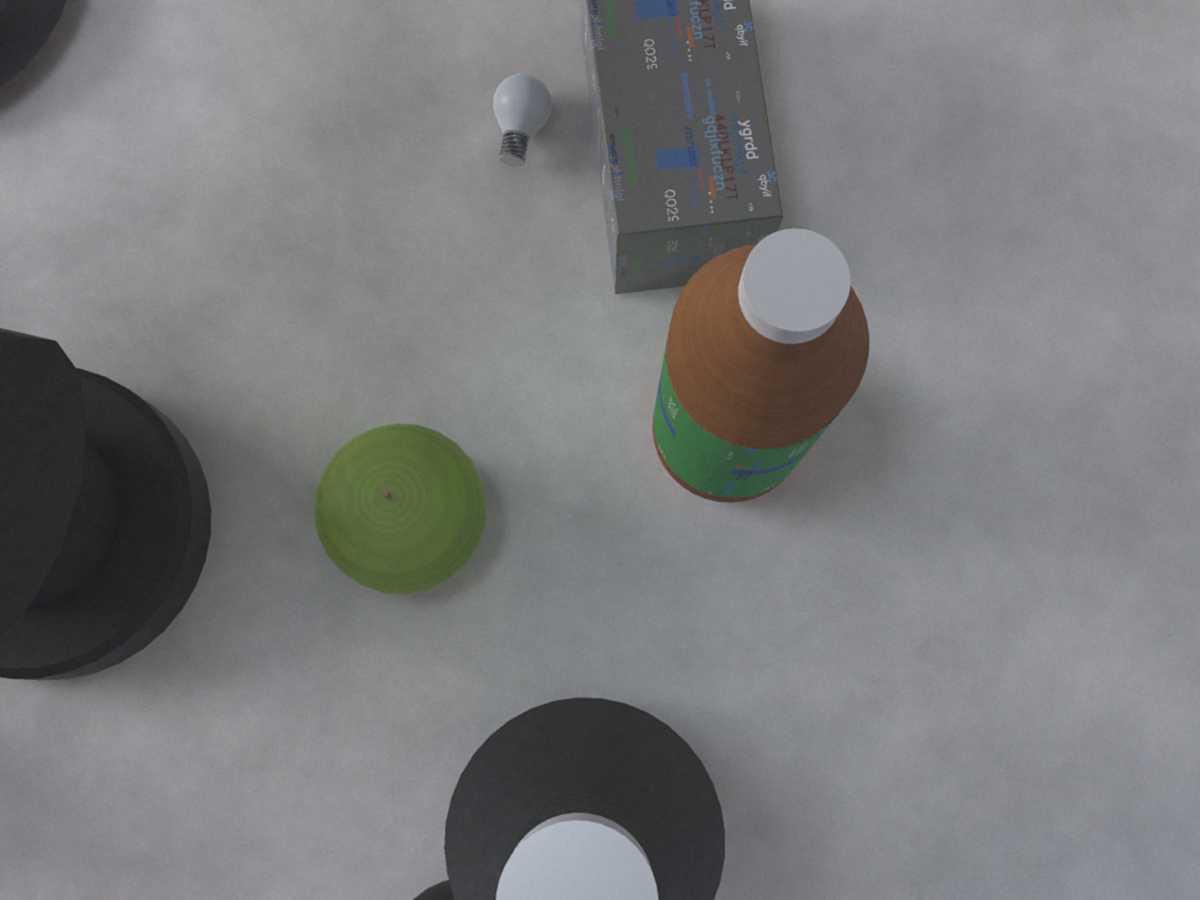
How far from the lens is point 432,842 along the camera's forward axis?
1.755 feet

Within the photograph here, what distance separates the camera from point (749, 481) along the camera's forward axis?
0.507 meters

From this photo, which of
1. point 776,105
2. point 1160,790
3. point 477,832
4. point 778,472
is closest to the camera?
point 477,832

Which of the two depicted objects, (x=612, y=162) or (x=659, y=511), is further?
(x=659, y=511)

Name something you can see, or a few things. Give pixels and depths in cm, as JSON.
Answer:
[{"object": "bottle", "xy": [757, 364], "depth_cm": 39.6}, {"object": "box", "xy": [678, 135], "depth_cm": 51.3}]

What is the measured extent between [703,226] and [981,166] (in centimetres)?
16.0

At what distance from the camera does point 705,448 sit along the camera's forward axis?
0.468 metres

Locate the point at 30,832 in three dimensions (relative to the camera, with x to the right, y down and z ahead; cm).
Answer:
(-23.2, 15.6, 53.6)

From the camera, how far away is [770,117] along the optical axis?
1.948 feet

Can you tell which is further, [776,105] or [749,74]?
[776,105]

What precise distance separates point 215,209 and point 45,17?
114 millimetres

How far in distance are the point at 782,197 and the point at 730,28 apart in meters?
0.090

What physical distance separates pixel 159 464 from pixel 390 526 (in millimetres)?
105

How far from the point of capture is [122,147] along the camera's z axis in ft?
1.941

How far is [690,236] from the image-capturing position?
516 millimetres

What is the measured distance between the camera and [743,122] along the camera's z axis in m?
0.514

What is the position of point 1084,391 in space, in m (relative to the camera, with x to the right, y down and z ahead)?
(0.210, -0.025, 0.570)

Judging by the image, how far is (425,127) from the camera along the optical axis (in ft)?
1.946
